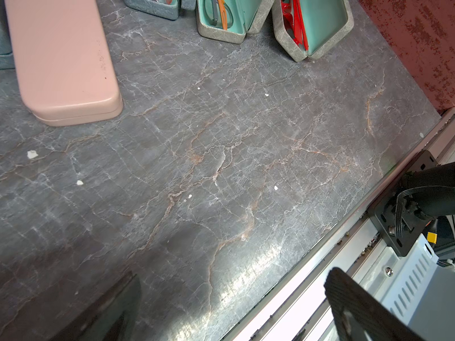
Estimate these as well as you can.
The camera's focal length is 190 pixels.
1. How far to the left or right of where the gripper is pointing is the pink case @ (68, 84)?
I need to move sideways to line up with the pink case, and the move is 14.0 cm to the left.
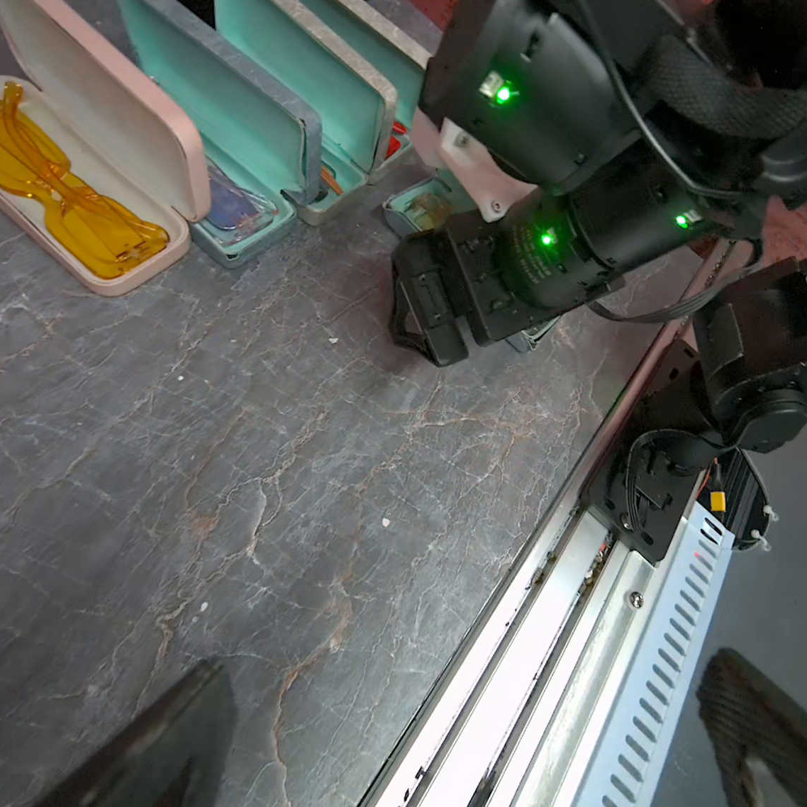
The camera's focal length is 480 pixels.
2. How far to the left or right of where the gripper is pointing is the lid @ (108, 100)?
I need to move sideways to line up with the lid @ (108, 100), and the move is 21.9 cm to the left.
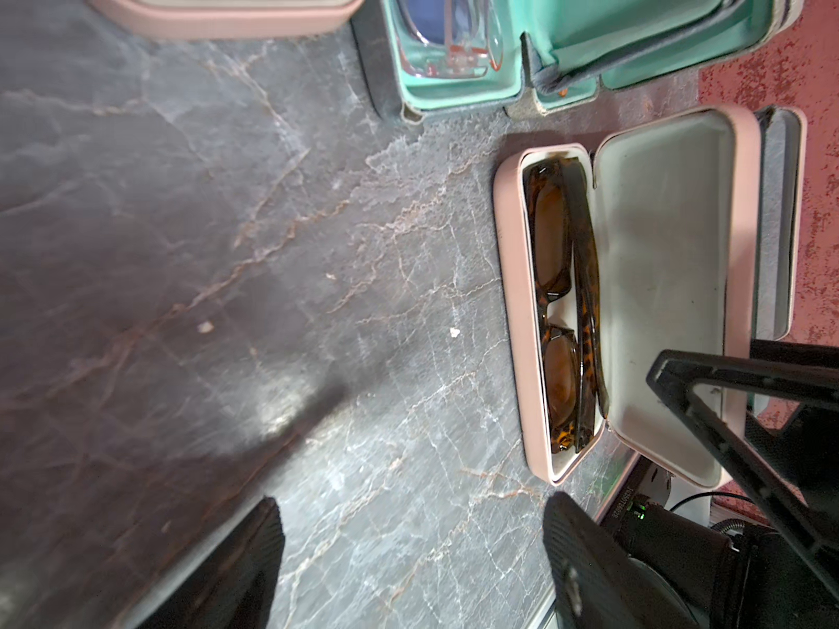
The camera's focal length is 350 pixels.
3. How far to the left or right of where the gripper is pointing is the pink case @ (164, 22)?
I need to move sideways to line up with the pink case @ (164, 22), and the move is 5.4 cm to the left.
